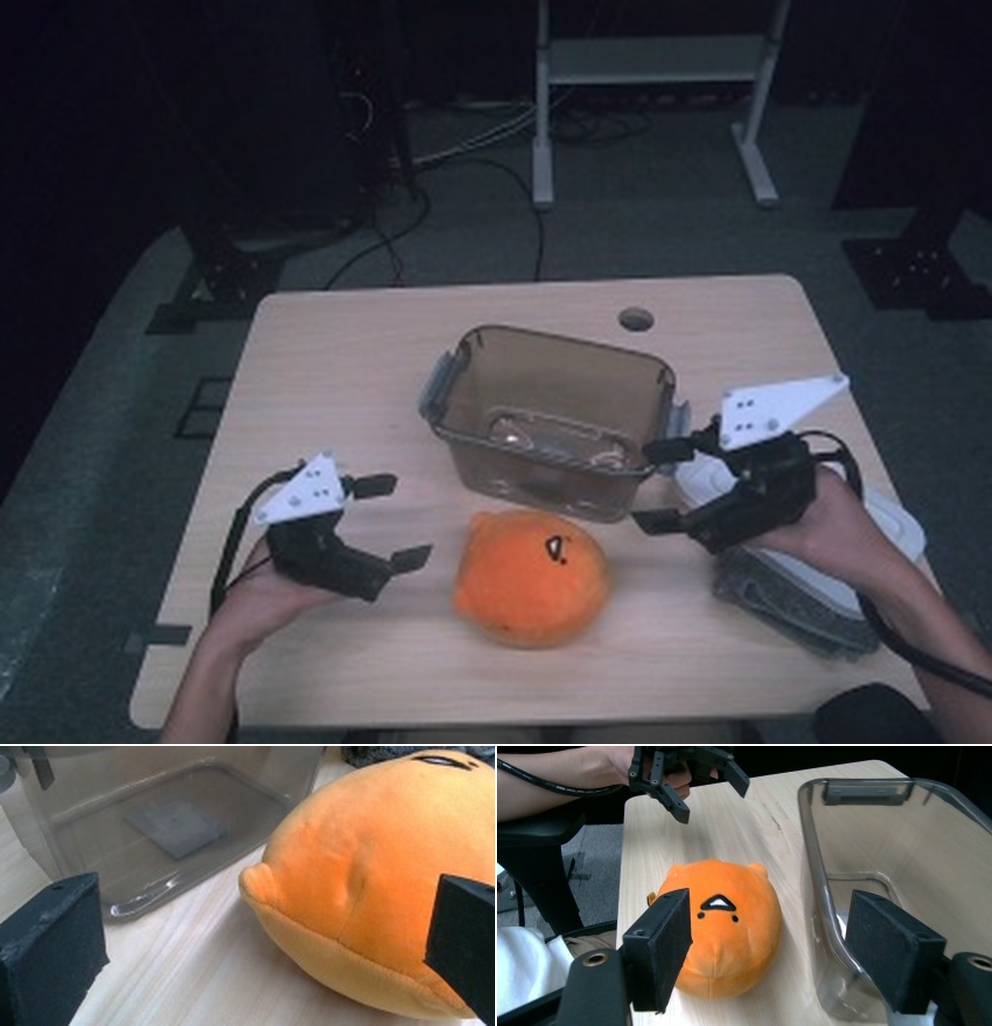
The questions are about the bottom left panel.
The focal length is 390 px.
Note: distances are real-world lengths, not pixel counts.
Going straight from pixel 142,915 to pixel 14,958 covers 17.8 cm.
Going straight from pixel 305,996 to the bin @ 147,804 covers 12.7 cm.
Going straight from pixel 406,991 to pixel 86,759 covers 14.8 cm.
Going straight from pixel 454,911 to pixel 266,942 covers 15.8 cm.
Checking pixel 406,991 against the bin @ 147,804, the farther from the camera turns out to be the bin @ 147,804.
